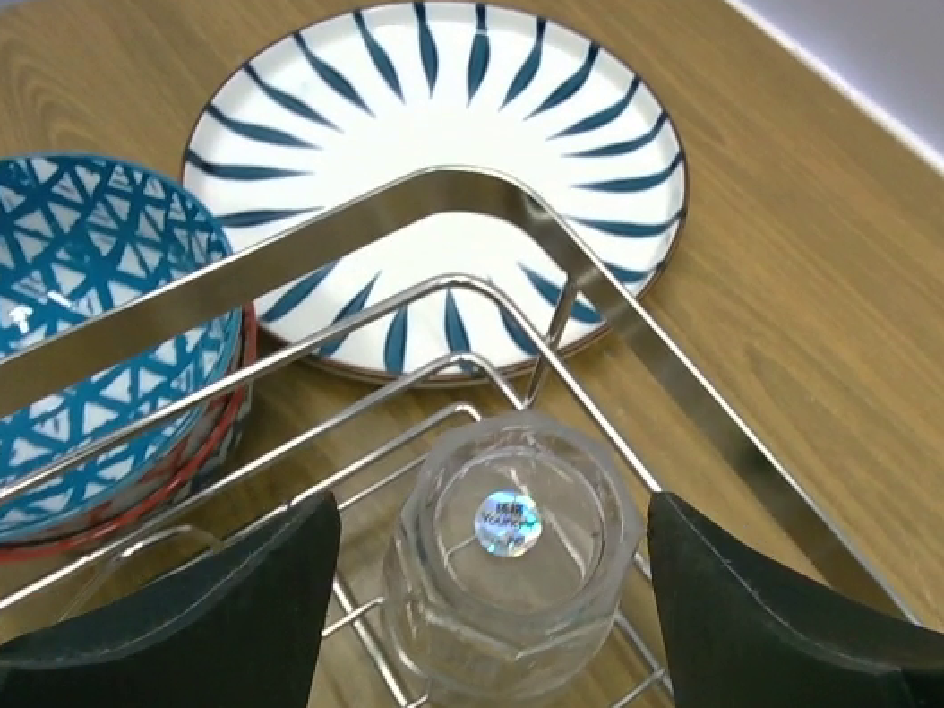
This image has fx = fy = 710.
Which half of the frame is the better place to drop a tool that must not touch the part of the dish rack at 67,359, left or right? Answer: Right.
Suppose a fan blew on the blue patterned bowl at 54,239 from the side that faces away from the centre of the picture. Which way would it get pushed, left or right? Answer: Right.
